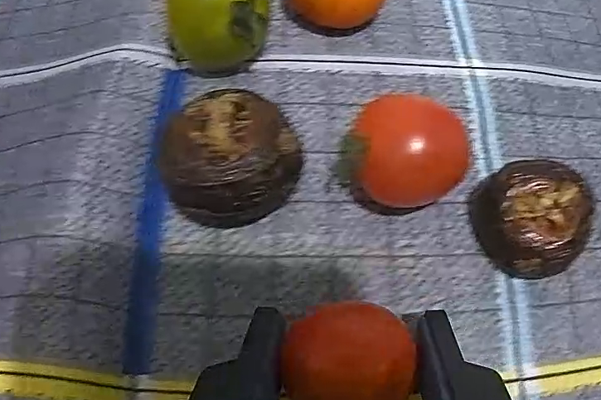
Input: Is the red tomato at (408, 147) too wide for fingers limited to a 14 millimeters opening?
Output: Yes.
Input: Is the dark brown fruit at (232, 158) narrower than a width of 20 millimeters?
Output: No.
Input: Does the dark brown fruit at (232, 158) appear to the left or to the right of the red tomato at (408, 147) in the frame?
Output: Left.
